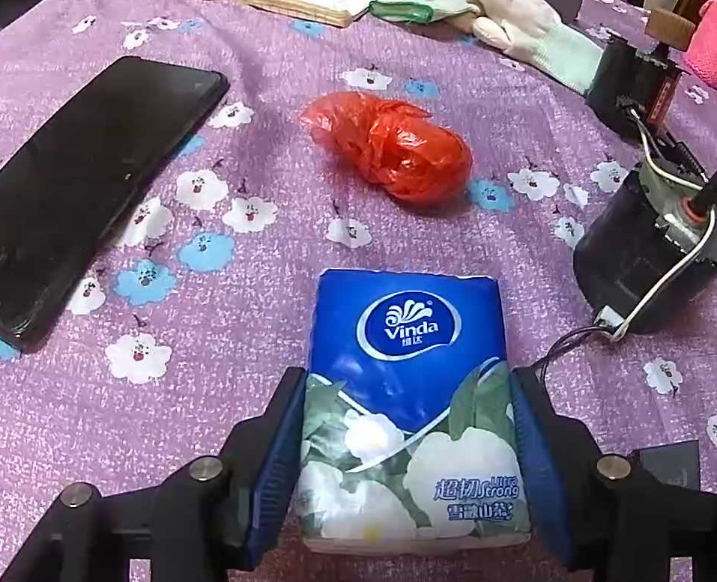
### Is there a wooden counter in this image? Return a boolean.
False

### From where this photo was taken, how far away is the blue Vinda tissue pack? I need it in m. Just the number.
0.106

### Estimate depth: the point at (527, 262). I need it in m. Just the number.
0.183

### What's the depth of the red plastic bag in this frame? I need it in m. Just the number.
0.172

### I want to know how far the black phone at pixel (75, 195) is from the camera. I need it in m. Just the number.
0.159

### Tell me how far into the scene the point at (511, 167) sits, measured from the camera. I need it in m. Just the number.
0.218

